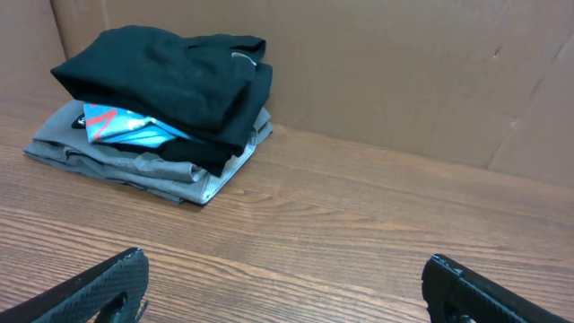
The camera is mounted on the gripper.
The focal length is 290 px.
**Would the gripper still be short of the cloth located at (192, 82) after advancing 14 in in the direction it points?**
nope

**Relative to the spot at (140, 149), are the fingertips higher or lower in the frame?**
The fingertips are lower in the frame.

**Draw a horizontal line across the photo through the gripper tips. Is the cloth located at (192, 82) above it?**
Yep.

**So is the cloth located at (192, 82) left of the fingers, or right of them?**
I'm going with left.

